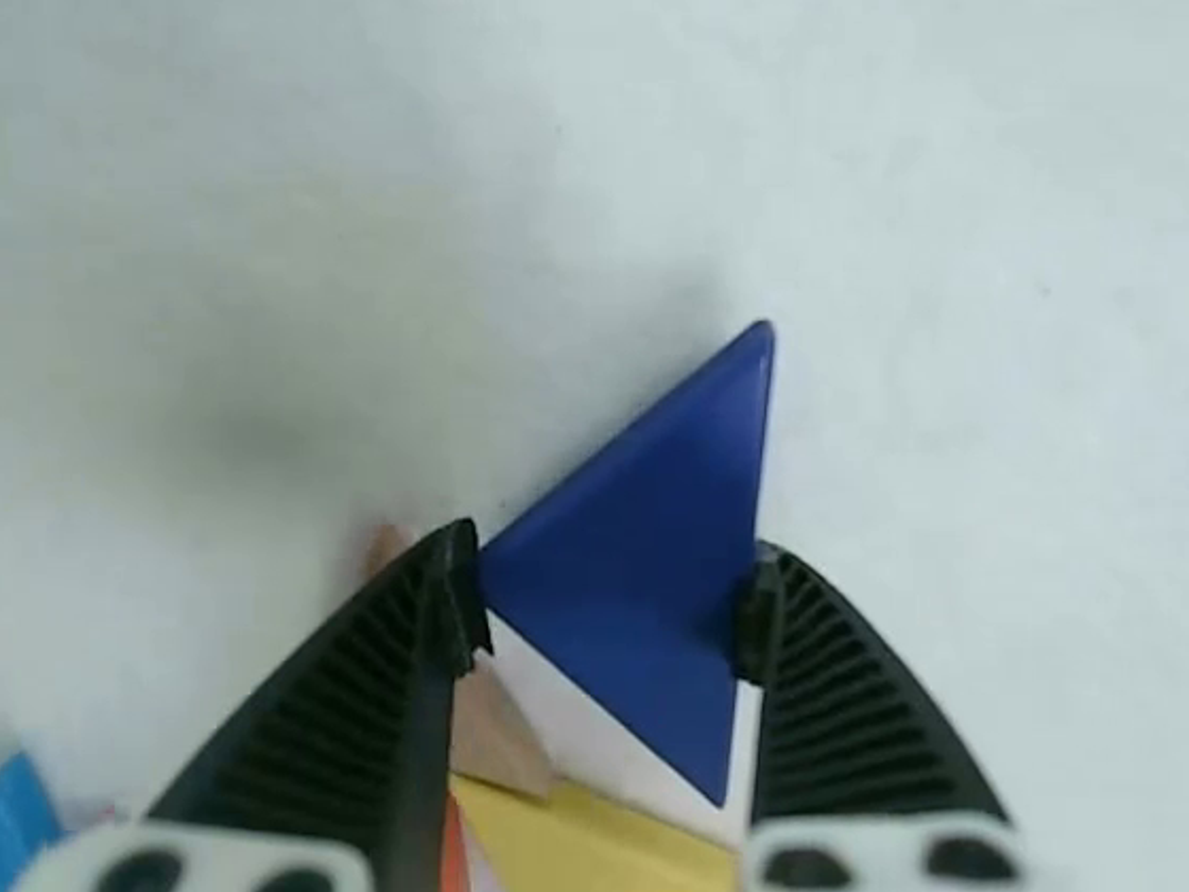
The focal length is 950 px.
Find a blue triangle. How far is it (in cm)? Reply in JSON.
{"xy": [616, 572], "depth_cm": 11.6}
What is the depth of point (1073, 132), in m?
0.10
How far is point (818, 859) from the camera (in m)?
0.07
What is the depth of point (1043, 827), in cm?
14.4
